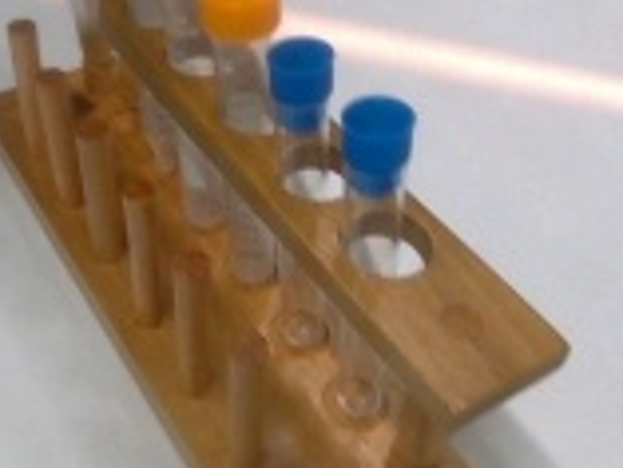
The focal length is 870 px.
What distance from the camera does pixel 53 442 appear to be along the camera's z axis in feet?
0.859

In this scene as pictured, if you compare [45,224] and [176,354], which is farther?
[45,224]

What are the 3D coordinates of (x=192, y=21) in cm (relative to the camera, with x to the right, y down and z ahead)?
(-3.5, -6.2, 24.7)

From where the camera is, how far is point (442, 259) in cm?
21.4

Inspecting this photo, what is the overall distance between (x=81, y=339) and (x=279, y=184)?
0.105 metres

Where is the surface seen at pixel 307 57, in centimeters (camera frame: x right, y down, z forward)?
(-0.2, -4.2, 20.5)

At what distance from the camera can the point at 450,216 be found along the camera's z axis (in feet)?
1.140

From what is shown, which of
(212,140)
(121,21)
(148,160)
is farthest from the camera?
(148,160)

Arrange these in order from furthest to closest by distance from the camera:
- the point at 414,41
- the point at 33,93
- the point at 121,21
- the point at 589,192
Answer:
the point at 414,41, the point at 589,192, the point at 33,93, the point at 121,21

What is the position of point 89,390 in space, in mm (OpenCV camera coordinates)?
(-73, 51, 276)

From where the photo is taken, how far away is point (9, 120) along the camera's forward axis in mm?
341

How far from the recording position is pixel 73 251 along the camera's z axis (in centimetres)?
29.7

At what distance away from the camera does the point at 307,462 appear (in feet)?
0.823

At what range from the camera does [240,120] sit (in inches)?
9.40

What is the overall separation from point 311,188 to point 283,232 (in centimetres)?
1.5

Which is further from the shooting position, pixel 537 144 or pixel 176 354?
pixel 537 144

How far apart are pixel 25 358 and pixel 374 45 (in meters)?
0.233

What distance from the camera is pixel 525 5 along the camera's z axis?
1.510 feet

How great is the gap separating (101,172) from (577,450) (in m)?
0.172

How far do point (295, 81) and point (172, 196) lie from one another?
13.0cm

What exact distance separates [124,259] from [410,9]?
0.755 feet

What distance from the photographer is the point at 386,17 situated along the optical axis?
44.3 centimetres

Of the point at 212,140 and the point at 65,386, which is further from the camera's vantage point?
the point at 65,386
